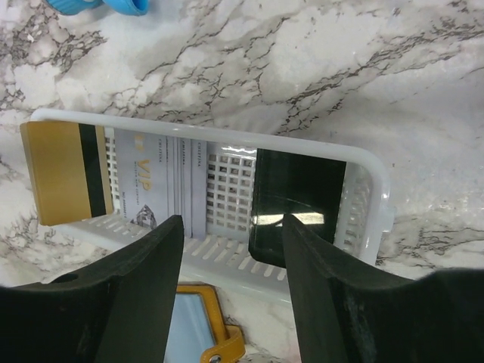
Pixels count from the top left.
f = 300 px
How far does the arm still need to advance before the fingertips are even with the basket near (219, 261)?
about 1.6cm

Tell me the sideways distance I'd have to cover to line up with the basket.
1.2cm left

